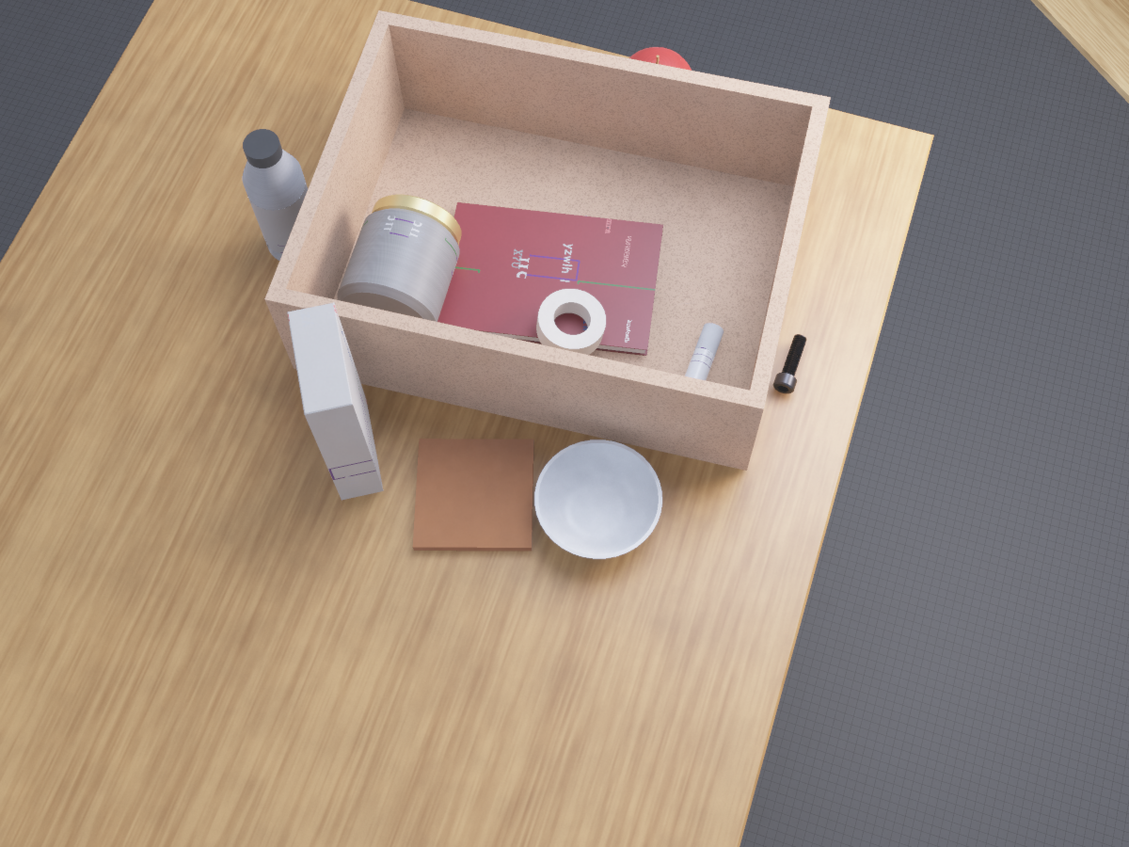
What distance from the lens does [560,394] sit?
3.647 ft

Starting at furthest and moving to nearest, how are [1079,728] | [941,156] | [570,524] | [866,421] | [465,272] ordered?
1. [941,156]
2. [866,421]
3. [1079,728]
4. [465,272]
5. [570,524]

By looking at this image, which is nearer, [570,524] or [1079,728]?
[570,524]

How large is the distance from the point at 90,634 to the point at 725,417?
0.533m

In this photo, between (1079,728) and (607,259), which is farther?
(1079,728)

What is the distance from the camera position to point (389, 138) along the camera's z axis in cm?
128.6

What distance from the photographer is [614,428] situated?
1.144m

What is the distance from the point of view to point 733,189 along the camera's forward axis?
126.7cm

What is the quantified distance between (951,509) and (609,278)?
847mm

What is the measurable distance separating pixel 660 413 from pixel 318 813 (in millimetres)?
404

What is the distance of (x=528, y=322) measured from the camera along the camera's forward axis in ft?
3.934

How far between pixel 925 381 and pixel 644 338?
87.6 cm

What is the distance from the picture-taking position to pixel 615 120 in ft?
4.089

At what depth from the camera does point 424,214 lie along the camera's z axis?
116.6 cm

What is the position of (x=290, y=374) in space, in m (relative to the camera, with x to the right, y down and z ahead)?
(-0.238, -0.043, 1.197)

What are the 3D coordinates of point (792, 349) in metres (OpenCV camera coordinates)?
(0.196, -0.063, 1.185)

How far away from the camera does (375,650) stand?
3.586 feet
